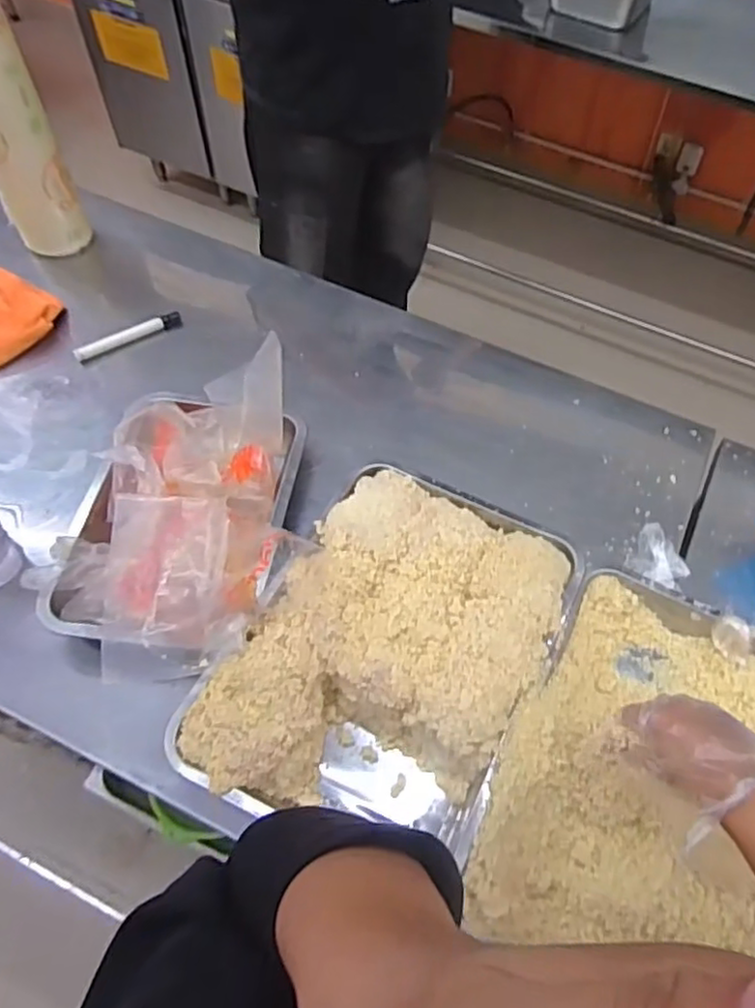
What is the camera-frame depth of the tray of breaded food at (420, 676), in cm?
67.1
